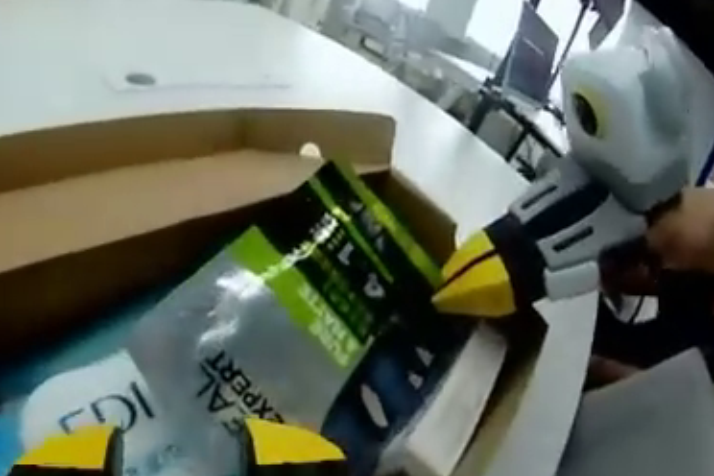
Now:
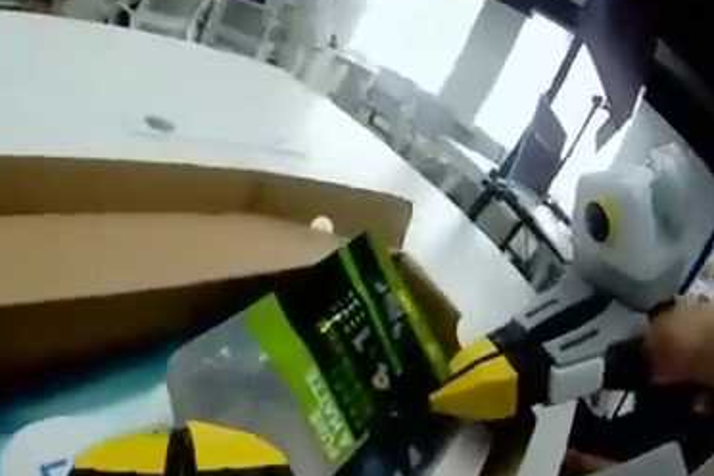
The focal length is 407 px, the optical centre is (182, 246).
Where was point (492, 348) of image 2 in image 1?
[487, 246]
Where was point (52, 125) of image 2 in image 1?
[35, 100]
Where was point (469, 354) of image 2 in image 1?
[462, 256]
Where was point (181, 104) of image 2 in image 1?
[159, 56]
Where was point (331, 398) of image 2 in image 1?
[328, 309]
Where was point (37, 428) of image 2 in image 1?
[52, 384]
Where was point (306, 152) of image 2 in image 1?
[290, 83]
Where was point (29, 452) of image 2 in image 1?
[48, 406]
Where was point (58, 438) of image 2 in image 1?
[72, 390]
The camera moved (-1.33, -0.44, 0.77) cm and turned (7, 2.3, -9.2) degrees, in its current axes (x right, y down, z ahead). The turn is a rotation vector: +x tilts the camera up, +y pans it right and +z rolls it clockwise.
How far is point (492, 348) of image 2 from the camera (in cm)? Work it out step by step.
In image 1: (487, 246)
Lens distortion: too large to triangulate
Depth: about 16.2 cm
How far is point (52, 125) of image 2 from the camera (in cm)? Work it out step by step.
In image 1: (35, 100)
Lens distortion: too large to triangulate
Depth: about 40.0 cm
